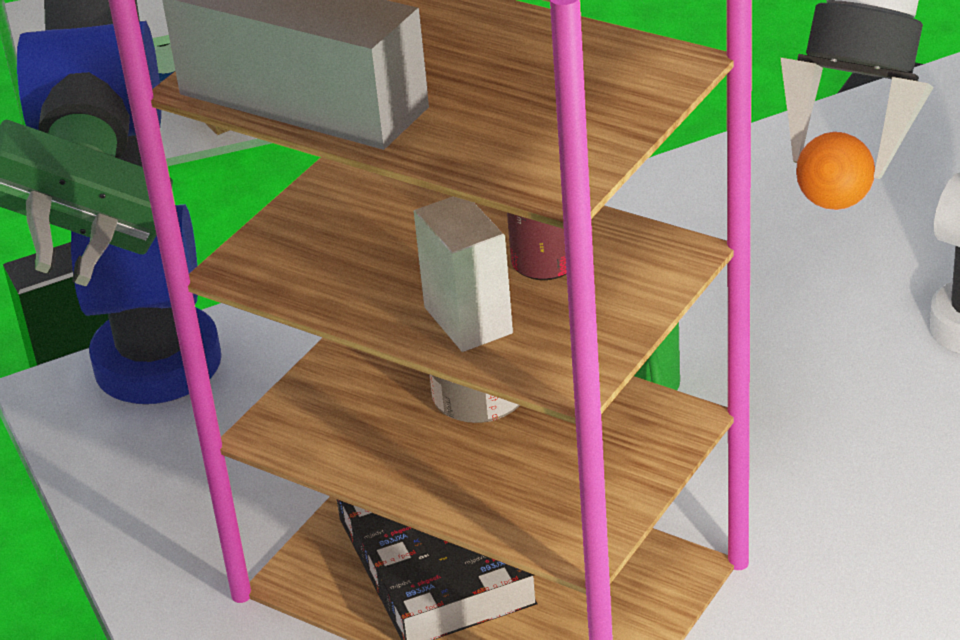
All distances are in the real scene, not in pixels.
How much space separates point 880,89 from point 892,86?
0.81 meters

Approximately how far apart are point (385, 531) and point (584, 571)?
292mm

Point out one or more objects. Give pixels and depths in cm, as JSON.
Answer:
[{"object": "box", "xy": [463, 272], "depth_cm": 152.0}]

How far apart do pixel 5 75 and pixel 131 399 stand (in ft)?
7.08

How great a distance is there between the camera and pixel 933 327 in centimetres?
206.4

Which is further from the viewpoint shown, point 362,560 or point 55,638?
point 55,638

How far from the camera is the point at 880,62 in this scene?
1621 mm

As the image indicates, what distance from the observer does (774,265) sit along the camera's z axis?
218.4 centimetres

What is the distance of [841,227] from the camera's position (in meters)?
2.23

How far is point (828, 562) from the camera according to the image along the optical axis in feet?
6.05

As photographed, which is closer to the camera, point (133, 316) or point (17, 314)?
point (133, 316)

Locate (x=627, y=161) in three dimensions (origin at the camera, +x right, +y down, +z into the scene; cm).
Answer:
(9.9, -10.7, 144.1)

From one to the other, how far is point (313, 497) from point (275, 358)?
21.3 cm

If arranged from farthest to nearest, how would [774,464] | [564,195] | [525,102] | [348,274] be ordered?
[774,464] > [348,274] > [525,102] > [564,195]

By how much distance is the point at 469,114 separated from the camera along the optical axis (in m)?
1.50

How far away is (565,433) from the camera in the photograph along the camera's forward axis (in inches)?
68.47

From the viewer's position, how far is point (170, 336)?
2072 mm

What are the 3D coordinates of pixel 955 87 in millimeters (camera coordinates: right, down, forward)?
(539, -263, 2421)
